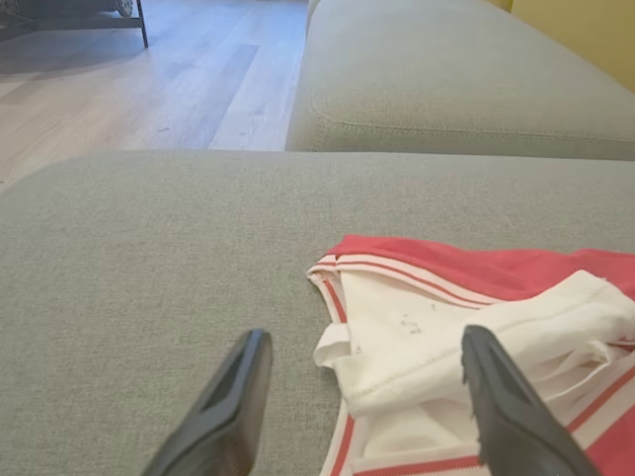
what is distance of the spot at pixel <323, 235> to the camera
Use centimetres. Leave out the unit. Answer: 31.6
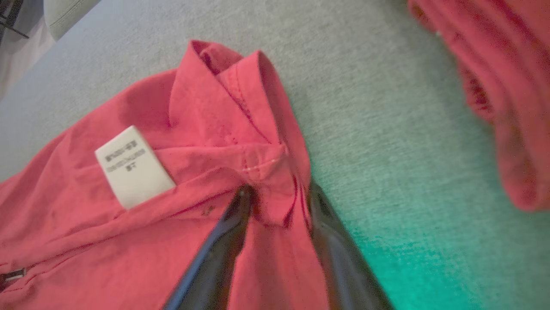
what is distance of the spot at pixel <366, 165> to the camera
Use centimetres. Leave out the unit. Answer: 9.1
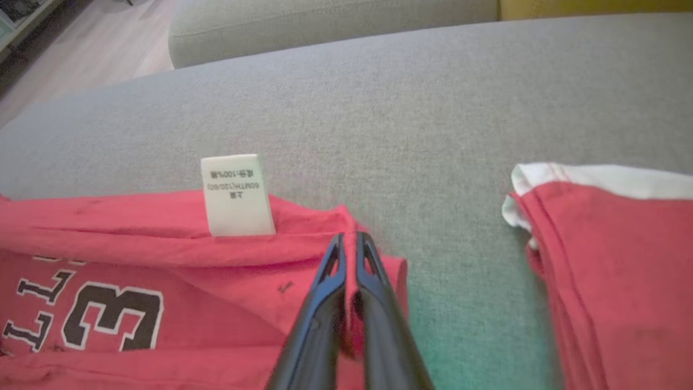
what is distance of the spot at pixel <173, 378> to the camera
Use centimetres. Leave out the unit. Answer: 12.5
